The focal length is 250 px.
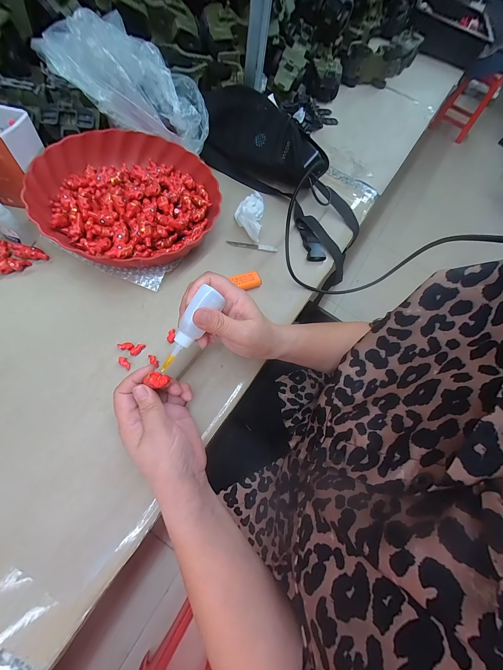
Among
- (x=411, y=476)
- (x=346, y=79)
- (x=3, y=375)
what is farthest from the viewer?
(x=346, y=79)

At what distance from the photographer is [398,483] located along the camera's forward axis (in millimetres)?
176

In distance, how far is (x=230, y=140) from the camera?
454 millimetres

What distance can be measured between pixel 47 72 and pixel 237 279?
40.4 centimetres

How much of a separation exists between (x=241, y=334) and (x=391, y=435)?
0.499 feet

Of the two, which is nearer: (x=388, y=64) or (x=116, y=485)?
(x=116, y=485)

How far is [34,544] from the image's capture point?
221 millimetres

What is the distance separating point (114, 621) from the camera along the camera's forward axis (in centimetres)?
74.5

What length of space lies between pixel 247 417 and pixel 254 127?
521 mm

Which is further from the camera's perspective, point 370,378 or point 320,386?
point 320,386

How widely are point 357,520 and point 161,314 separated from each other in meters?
0.294

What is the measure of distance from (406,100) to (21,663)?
1.407 meters

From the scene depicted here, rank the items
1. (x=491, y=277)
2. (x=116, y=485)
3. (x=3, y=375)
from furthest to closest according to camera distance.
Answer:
(x=3, y=375), (x=116, y=485), (x=491, y=277)

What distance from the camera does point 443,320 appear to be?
8.63 inches

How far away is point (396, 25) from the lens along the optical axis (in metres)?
1.124

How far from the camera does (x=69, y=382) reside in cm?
28.3

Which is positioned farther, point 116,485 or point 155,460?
point 116,485

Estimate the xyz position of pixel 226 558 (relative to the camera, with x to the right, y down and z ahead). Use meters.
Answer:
(-0.022, 0.195, 0.220)

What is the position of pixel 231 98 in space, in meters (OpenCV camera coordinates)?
(-0.033, -0.397, 0.421)

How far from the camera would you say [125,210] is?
0.326 meters

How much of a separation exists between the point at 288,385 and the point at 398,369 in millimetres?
225

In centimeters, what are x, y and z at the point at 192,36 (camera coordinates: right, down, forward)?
(-12.7, -63.6, 53.6)

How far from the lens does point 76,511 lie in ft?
0.768
